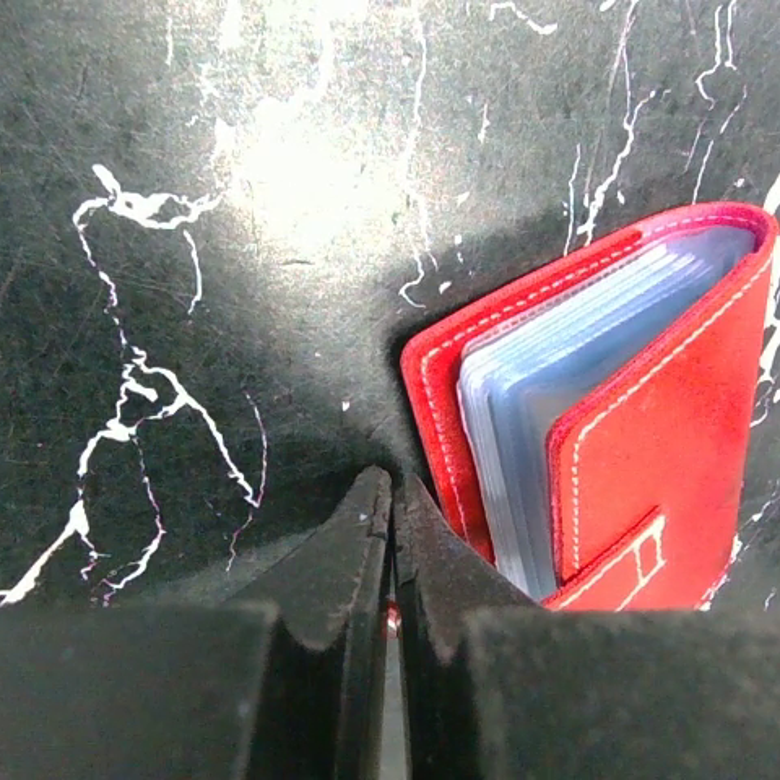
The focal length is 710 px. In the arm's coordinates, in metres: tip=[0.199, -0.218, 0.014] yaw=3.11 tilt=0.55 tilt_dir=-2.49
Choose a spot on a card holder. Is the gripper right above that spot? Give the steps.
Card holder: at (649, 439)
Spot straight below the gripper: (386, 476)
Gap right in the picture ≈ 0.036 m
Gap up in the picture ≈ 0.021 m
Picture right, in the arm's axes = (cos(yaw), sin(yaw)) = (cos(3.11), sin(3.11)) = (-1.000, 0.032)
Picture up, in the arm's axes = (-sin(yaw), cos(yaw)) = (-0.032, -1.000)
Move = gap right * picture right + gap up * picture up = 0.036 * (-1.000, 0.032) + 0.021 * (-0.032, -1.000) = (-0.037, -0.020) m
Target = tip + move = (0.199, -0.218) + (-0.037, -0.020) = (0.162, -0.238) m
Distance to move = sqrt((-0.037)^2 + (-0.020)^2) = 0.042 m
Lined up (within 0.02 m)? 0.042 >= 0.02, so no
